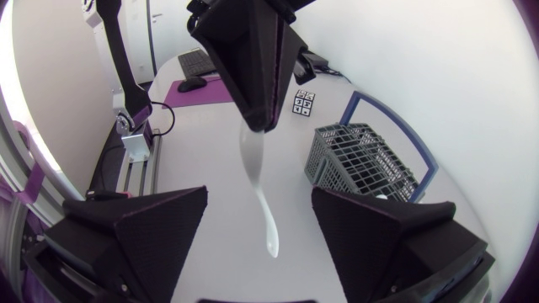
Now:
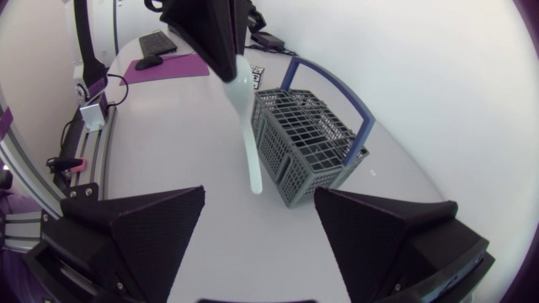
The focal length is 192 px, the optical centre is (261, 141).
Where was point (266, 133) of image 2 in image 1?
[327, 174]
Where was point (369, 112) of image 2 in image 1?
[433, 160]
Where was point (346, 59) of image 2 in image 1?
[392, 80]
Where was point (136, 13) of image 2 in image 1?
[172, 29]
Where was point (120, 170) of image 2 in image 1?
hidden
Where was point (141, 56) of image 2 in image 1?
[183, 77]
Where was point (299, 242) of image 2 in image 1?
hidden
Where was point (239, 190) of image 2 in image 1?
[297, 231]
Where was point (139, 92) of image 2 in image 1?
[182, 117]
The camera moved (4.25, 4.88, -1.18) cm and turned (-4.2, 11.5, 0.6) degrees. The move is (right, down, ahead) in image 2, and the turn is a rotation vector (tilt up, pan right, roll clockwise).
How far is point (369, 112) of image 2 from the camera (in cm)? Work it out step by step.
Match in image 1: (433, 160)
Lens distortion: too large to triangulate
Estimated depth ≈ 23.7 cm
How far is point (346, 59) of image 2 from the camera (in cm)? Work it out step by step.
Match in image 1: (392, 80)
Lens distortion: too large to triangulate
Estimated depth ≈ 75.3 cm
